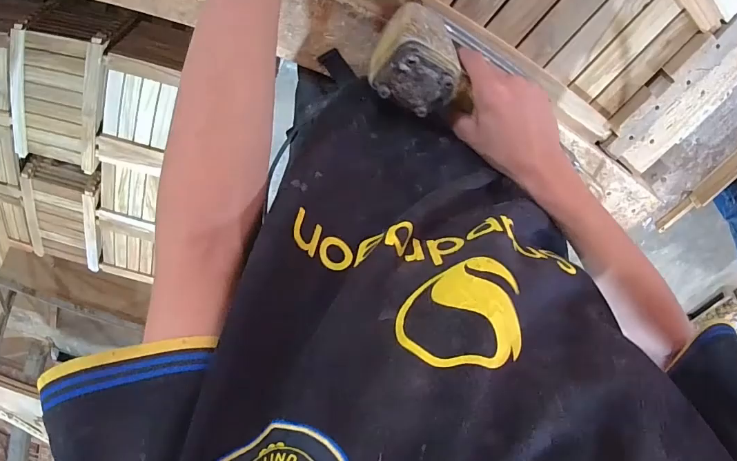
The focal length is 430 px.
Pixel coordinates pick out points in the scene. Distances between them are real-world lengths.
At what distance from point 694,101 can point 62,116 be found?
1362mm

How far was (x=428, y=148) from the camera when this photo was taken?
0.36m

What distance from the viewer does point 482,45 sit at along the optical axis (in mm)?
420

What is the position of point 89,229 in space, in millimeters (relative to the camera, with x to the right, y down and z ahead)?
(-938, -23, 1199)

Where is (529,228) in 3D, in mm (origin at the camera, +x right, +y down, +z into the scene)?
(139, -3, 350)

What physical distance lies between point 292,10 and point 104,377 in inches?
15.27

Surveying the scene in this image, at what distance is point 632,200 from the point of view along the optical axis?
65.2 centimetres

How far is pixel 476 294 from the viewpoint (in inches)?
7.84

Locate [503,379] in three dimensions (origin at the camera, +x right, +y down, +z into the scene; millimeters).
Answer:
(56, 63, 165)

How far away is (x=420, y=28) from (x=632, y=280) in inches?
11.46

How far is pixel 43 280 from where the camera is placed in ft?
6.06

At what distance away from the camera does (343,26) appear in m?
0.42

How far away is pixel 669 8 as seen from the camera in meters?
0.40

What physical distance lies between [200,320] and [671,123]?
687 mm

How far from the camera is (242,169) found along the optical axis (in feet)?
0.79

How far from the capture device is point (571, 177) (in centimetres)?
33.8
